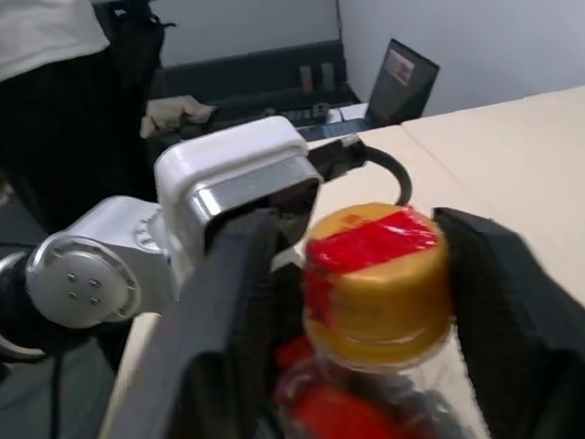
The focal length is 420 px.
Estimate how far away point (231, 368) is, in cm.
6.3
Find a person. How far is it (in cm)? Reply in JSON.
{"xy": [38, 19], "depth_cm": 77.8}
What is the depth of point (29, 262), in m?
0.233
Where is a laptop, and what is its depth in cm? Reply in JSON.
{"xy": [403, 80], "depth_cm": 92.5}
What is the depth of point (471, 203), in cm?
48.7
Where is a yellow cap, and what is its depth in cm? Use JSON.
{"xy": [377, 284], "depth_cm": 8.3}
